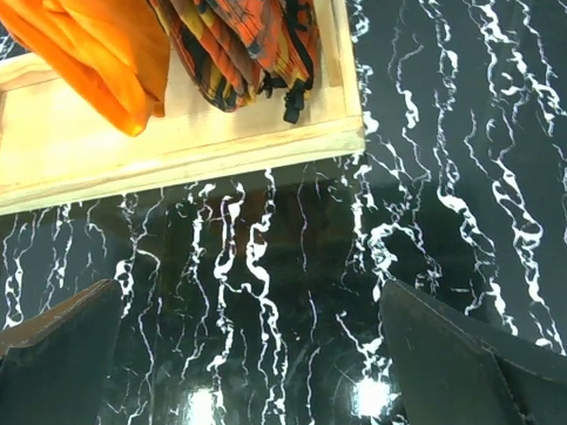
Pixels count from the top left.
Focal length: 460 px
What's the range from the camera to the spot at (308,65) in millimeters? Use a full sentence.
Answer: Seen from the camera, the spot at (308,65) lies at a depth of 507 mm.
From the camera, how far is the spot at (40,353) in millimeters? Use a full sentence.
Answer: The spot at (40,353) sits 90 mm from the camera.
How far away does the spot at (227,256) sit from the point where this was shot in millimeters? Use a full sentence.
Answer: Along the camera's viewing axis, the spot at (227,256) is 532 mm out.
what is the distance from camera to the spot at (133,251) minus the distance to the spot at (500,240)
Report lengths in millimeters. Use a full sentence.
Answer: The depth of the spot at (133,251) exceeds that of the spot at (500,240) by 86 mm.
